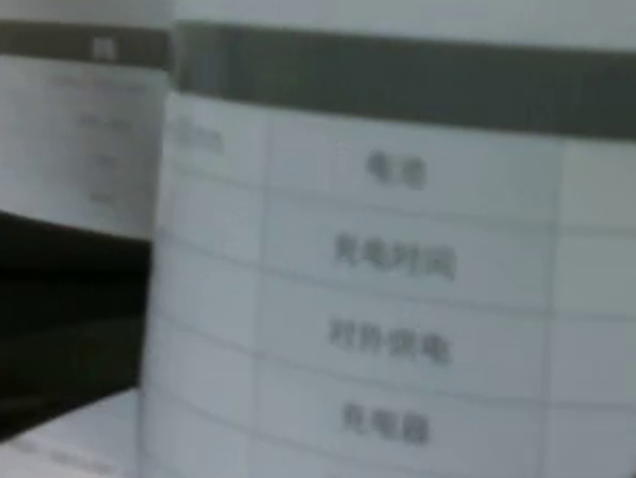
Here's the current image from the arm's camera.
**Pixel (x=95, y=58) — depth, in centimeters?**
24.3

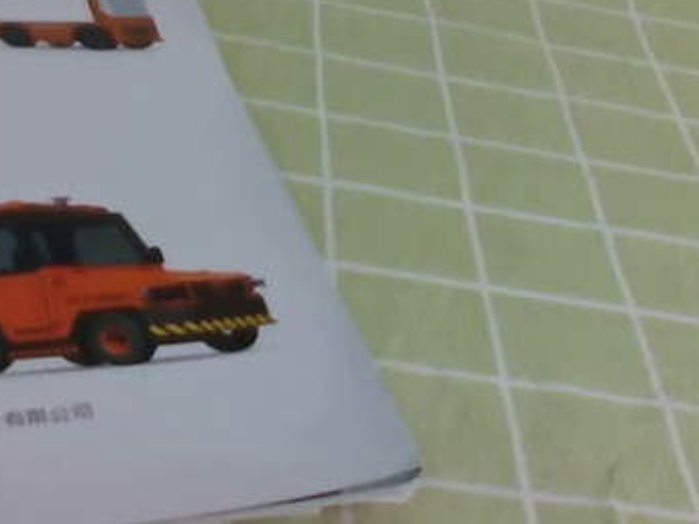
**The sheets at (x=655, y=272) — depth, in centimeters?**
37.8

